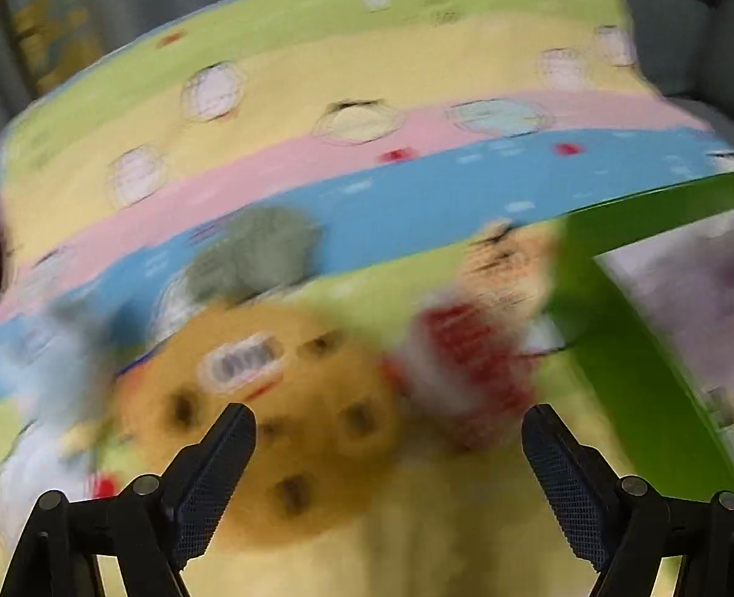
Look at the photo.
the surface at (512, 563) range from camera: 0.123 meters
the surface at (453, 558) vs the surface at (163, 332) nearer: the surface at (453, 558)
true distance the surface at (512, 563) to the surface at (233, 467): 0.122 meters
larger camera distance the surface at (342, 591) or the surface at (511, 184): the surface at (511, 184)
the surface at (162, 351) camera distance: 0.168 meters
